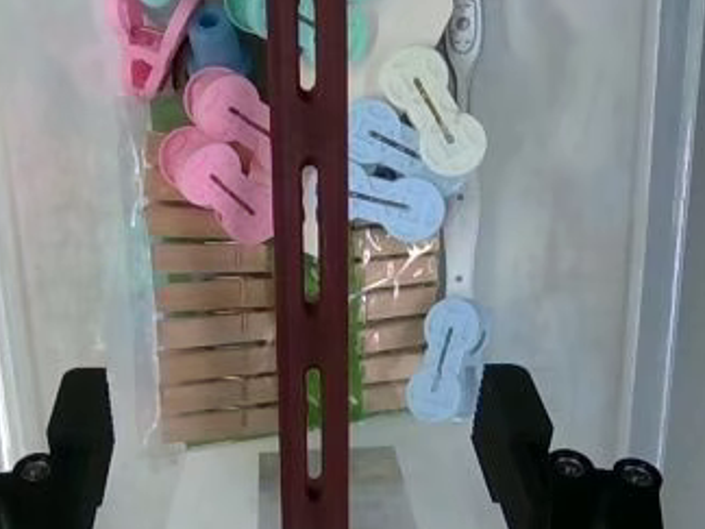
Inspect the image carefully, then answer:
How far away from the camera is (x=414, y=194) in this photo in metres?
0.341

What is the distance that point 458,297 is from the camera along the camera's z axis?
0.371 metres

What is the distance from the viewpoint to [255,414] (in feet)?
1.288

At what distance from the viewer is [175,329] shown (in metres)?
0.377

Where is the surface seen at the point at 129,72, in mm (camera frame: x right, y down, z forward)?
(-93, -80, 350)

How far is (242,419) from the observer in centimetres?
39.3

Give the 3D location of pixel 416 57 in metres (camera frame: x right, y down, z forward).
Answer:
(0.023, -0.078, 0.336)

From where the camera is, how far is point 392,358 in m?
0.383

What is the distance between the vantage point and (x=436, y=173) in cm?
34.2

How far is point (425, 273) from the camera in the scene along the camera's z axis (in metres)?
0.374

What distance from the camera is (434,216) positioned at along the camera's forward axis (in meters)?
0.342
